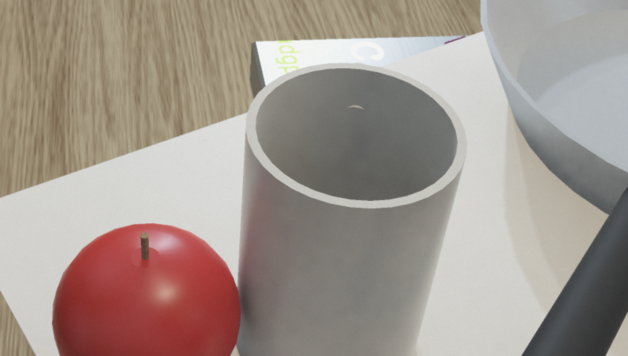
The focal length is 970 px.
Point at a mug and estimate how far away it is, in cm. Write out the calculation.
Location: (338, 247)
Opposite edges: (241, 206), (449, 217)
Size in pixels = sqrt((449 - 241)^2 + (217 - 206)^2) = 208 px
Real size ≈ 6.6 cm
Distance = focal length * real size / size in pixels = 970 * 6.6 / 208 = 30.8 cm
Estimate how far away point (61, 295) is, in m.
0.313
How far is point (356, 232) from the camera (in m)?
0.280
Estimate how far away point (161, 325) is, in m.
0.299
